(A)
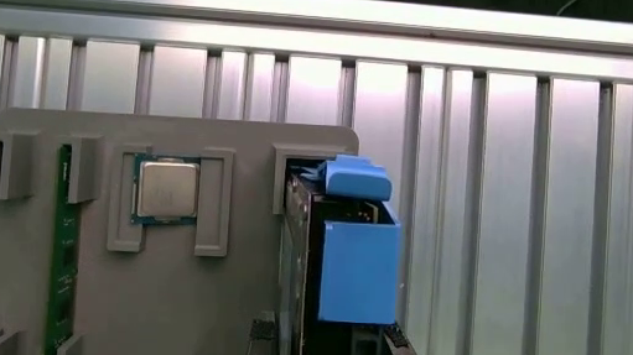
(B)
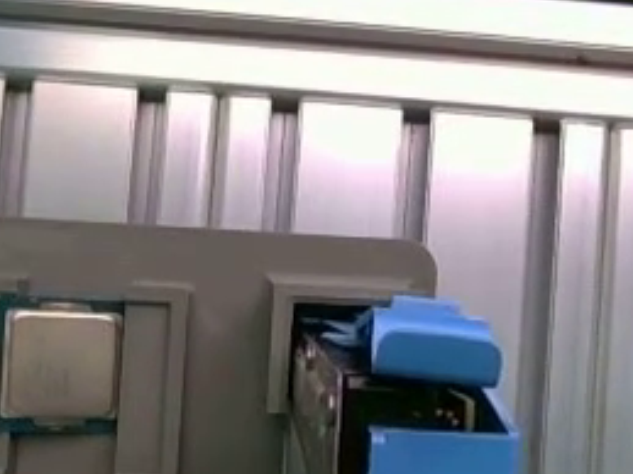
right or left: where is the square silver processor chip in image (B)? Left.
